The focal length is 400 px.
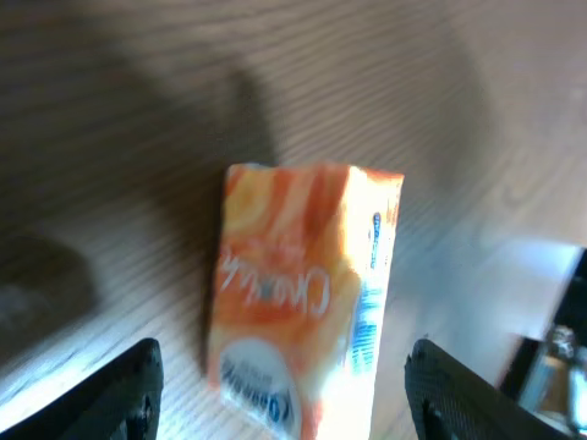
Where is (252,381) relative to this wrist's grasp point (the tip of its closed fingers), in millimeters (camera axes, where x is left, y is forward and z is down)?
(8, 14, 11)

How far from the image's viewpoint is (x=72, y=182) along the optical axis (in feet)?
0.31

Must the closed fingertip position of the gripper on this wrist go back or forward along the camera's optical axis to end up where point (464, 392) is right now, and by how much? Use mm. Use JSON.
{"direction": "back", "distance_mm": 28}

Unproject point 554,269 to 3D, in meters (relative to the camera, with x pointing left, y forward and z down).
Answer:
(-0.349, 0.537, 0.066)

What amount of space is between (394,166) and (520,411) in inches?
6.08

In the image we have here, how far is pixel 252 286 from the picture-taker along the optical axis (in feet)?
0.36

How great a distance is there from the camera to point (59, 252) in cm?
9.5

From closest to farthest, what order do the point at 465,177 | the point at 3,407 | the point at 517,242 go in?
1. the point at 3,407
2. the point at 465,177
3. the point at 517,242

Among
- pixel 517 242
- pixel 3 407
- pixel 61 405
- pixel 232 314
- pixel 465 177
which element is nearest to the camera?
pixel 61 405

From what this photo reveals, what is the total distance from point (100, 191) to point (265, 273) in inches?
1.89

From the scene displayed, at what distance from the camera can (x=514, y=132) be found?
13.46 inches

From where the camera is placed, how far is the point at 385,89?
7.51 inches

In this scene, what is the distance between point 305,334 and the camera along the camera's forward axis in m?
0.10

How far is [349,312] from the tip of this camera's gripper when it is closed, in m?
0.02

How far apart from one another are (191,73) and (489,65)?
0.25m

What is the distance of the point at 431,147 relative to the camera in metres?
0.23

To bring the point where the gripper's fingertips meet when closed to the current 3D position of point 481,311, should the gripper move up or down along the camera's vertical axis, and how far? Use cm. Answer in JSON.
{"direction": "down", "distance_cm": 4.3}

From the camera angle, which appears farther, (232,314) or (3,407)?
(232,314)

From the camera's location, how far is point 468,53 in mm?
256

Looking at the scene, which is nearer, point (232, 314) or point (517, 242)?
point (232, 314)

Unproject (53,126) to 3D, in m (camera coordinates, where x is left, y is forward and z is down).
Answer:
(0.056, 0.091, -0.022)

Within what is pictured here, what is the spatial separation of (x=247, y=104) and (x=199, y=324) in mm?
74

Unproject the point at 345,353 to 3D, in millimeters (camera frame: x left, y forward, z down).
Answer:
(-12, 96, 32)

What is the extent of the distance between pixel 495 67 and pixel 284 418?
295mm

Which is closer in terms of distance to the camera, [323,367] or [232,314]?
[323,367]

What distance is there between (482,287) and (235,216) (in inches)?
10.91

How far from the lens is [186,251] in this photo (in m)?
0.12
